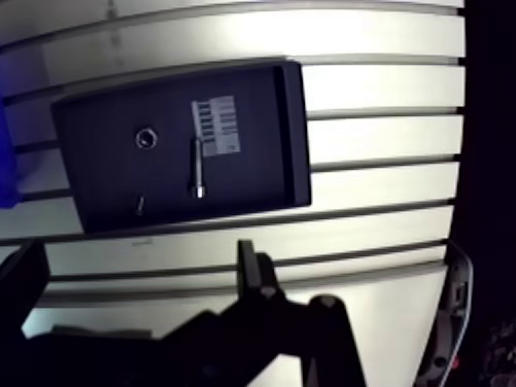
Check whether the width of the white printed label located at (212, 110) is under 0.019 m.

No

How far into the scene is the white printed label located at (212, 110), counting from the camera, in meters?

0.331 m

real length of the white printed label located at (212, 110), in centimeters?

5.0 cm

